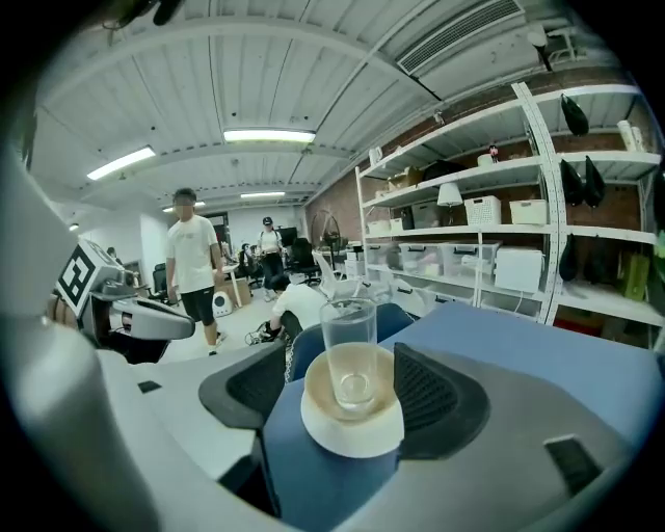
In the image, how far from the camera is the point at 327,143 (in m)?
2.602

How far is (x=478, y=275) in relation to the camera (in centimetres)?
78.2

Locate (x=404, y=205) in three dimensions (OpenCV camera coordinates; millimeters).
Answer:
(1014, -909, 2101)

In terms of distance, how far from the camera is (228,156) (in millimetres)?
2279

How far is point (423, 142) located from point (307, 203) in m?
4.571

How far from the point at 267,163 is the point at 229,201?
1973 millimetres

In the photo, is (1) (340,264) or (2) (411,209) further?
(1) (340,264)

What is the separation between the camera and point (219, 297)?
225.1 centimetres

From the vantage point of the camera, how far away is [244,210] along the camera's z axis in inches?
189.19

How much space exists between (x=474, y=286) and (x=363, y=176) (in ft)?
6.019

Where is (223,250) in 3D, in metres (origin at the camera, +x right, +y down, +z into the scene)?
(-2.731, -0.396, 3.346)

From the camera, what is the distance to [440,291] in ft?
4.064

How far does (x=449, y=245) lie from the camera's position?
104.8 centimetres

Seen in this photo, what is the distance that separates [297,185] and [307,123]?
2606mm

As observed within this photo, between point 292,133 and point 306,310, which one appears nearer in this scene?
point 306,310

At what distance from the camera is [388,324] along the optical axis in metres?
0.373

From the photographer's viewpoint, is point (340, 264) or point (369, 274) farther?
point (340, 264)

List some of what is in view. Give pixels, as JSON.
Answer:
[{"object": "clear glass", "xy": [349, 344]}, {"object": "plate", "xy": [351, 424]}]
